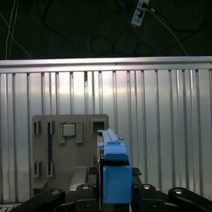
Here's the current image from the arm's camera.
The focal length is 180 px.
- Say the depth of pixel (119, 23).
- Pixel (119, 23) lies at roughly 1.340 metres from the camera.
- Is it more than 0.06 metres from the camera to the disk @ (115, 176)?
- Yes.
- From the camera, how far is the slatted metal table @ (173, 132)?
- In camera coordinates, the slatted metal table @ (173, 132) has a depth of 0.501 metres.
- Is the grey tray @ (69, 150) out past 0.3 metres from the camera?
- Yes.
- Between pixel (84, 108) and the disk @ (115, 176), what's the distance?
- The Euclidean distance from pixel (84, 108) to the disk @ (115, 176) measures 0.374 metres.
